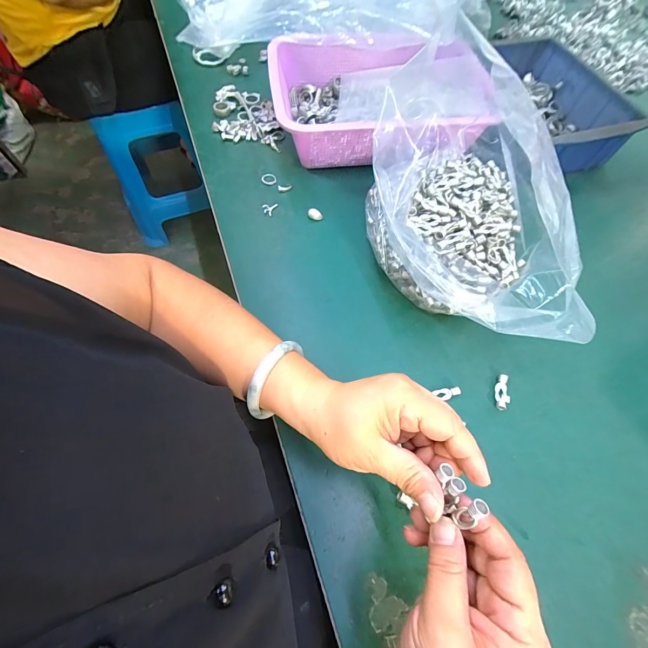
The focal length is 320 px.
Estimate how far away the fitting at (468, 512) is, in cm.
18.6
